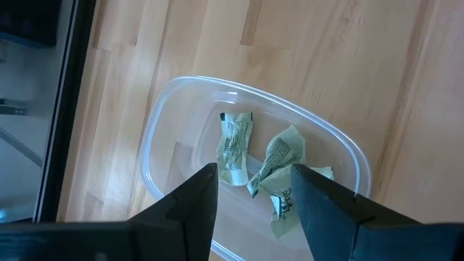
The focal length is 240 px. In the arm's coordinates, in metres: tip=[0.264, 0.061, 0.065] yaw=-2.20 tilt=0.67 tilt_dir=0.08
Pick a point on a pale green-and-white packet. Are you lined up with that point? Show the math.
Pale green-and-white packet: at (235, 122)
Where the gripper would land if it went straight down: (282, 171)
Offset right in the image ≈ -0.039 m
Offset up in the image ≈ 0.037 m
Image right, in the arm's axes = (cos(yaw), sin(yaw)) = (cos(-2.20), sin(-2.20)) = (-0.589, -0.808)
Image up, in the arm's axes = (-sin(yaw), cos(yaw)) = (0.808, -0.589)
Move = offset right × image right + offset up × image up = -0.039 × (-0.589, -0.808) + 0.037 × (0.808, -0.589) = (0.053, 0.010) m
Target = tip + move = (0.264, 0.061) + (0.053, 0.010) = (0.317, 0.071) m
Distance to move = √(0.053² + 0.010²) = 0.054 m
Lined up (within 0.02 m)? 0.054 ≥ 0.02, so no
